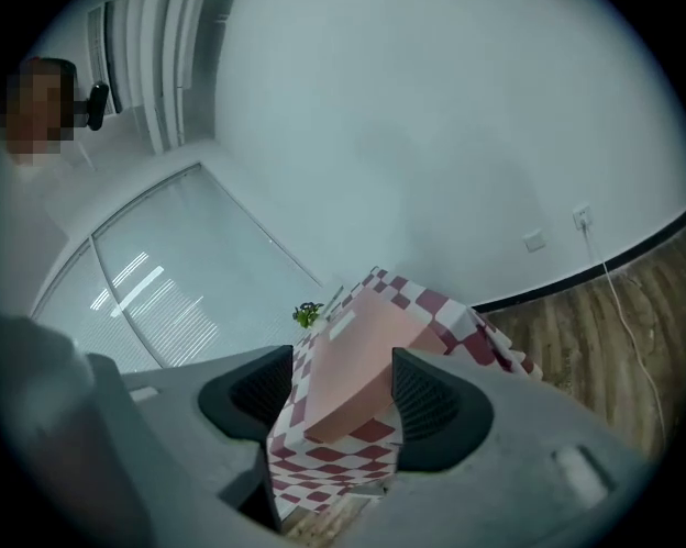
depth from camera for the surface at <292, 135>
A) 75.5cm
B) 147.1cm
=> A
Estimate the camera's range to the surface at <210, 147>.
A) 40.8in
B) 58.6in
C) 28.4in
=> A
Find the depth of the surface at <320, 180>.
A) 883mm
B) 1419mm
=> A
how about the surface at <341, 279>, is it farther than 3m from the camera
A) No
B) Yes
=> A
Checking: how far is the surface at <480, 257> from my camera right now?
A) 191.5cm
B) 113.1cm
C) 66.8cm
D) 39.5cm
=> C
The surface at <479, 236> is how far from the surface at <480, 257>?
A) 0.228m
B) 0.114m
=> B
